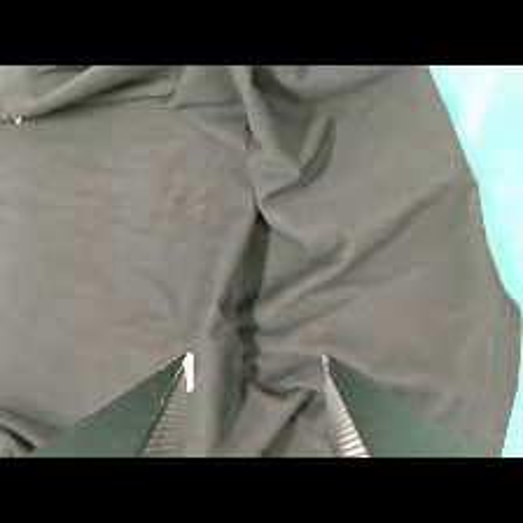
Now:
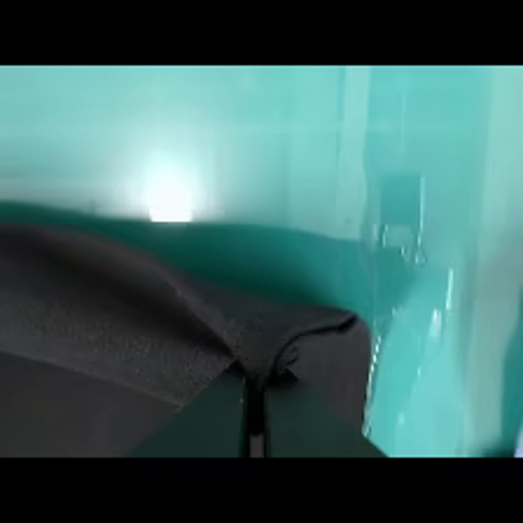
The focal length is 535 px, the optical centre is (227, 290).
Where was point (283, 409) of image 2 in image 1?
on the gripper
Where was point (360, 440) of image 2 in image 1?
on the gripper
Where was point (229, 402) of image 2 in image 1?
on the gripper
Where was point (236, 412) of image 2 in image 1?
on the gripper
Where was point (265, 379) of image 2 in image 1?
on the gripper
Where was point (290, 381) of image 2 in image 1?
on the gripper
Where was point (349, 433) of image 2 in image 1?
on the gripper
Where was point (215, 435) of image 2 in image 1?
on the gripper
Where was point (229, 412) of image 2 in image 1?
on the gripper
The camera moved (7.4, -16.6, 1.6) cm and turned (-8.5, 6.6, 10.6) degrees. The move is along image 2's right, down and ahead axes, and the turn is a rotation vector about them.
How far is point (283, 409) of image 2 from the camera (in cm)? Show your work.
Same point in image 1: it moves with the camera, so can't triangulate
Estimated depth ≈ 12.5 cm
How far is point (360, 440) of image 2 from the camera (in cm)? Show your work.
Same point in image 1: it moves with the camera, so can't triangulate
Estimated depth ≈ 10.9 cm
